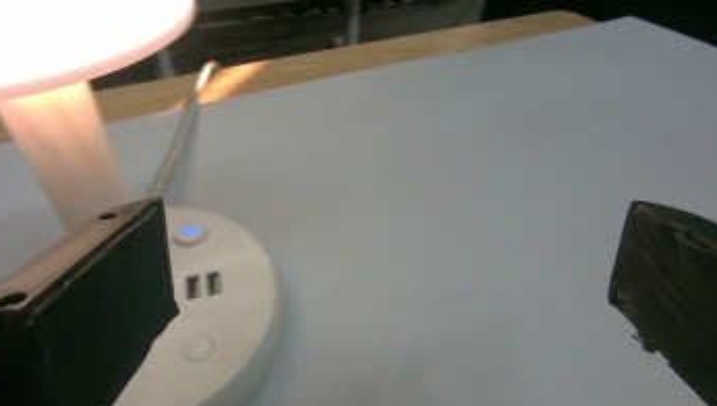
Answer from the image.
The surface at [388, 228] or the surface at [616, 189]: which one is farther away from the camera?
the surface at [616, 189]
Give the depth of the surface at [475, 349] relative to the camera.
about 0.211 meters
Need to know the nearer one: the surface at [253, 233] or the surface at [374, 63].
the surface at [253, 233]
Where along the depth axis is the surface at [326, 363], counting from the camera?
about 0.201 meters
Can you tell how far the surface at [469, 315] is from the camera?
about 0.225 meters
